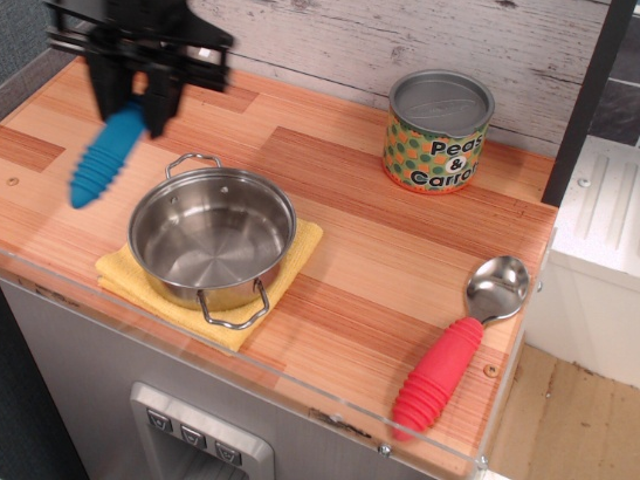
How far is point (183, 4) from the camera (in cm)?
37.9
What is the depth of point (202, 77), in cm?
36.9
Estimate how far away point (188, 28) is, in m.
0.362
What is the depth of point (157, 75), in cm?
36.5
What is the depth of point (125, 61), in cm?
37.7
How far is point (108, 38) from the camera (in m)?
0.370
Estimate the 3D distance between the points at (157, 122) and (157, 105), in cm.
1.2
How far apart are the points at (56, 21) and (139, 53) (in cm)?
4.7
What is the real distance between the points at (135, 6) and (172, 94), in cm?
4.9
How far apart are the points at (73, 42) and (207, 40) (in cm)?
7.7
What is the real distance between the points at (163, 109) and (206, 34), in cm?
4.7
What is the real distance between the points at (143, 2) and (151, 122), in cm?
6.9
